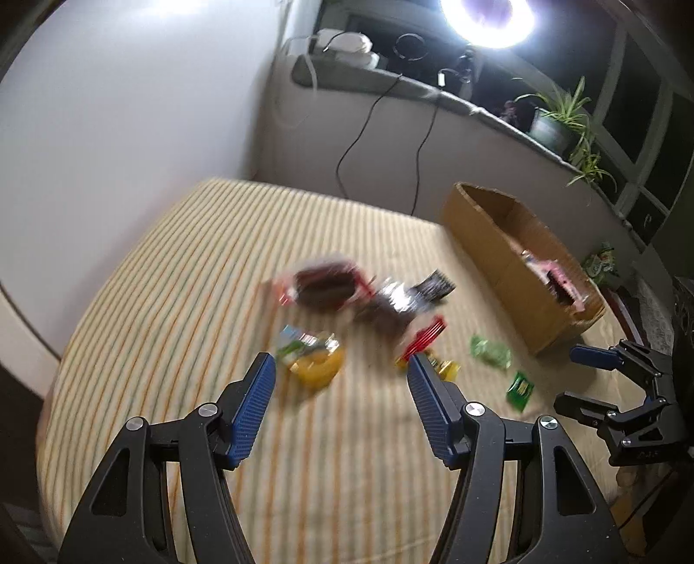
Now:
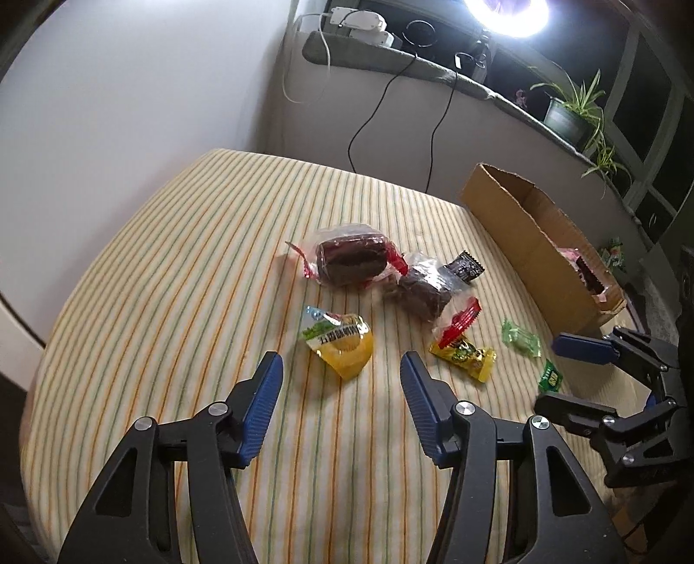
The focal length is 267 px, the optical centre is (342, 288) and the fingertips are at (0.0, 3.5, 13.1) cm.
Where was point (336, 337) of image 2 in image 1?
[310, 352]
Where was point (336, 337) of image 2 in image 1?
[309, 352]
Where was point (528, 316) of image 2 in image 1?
[501, 329]
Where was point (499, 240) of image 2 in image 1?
[476, 257]
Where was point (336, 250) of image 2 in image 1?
[311, 278]
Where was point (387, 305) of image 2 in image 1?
[359, 324]
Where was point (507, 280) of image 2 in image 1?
[481, 295]
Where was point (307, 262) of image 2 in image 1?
[286, 288]
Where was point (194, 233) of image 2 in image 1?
[189, 265]
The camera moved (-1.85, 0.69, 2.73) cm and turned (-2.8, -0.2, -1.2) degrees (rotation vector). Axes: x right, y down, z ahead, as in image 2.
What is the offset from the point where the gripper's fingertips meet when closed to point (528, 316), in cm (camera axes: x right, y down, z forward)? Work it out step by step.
Match in image 1: (501, 329)
Lens distortion: too large to triangulate
Estimated depth ≈ 22.1 cm
Right of the camera ≈ 18.9 cm
Down from the camera ≈ 2.8 cm
From the fingertips = (right, down, depth) - fingertips = (18.9, 2.8, 22.1) - (0.0, 3.5, 13.1) = (18.9, -0.7, 9.0) cm
Between the fingers? no
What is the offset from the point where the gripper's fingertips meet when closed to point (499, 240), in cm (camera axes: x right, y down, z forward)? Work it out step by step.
Match in image 1: (476, 257)
Lens distortion: too large to triangulate
Estimated depth ≈ 28.4 cm
Right of the camera ≈ 19.4 cm
Down from the camera ≈ -5.9 cm
From the fingertips = (right, down, depth) - fingertips = (19.4, -5.9, 28.4) - (0.0, 3.5, 13.1) = (19.4, -9.4, 15.3) cm
Between the fingers? no
